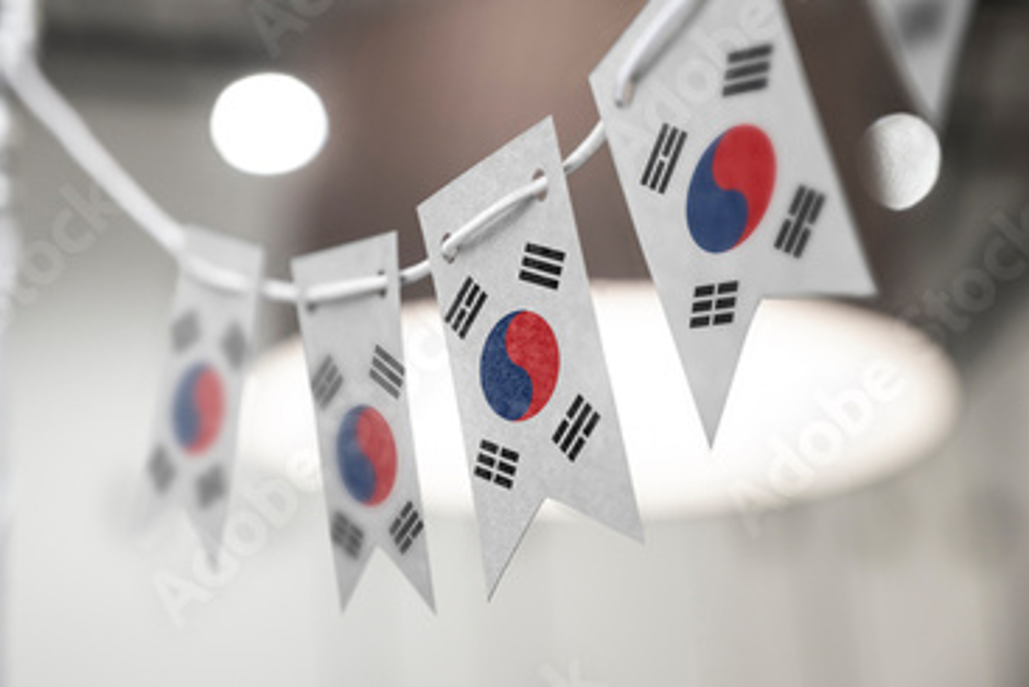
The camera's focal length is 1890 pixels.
How far does the blurred ceiling light at column 764, row 444 lie from the point of view of this shot, in feet? Number only. 5
how long is the blurred ceiling light at column 764, row 444
Measure in feet. Number only. 2
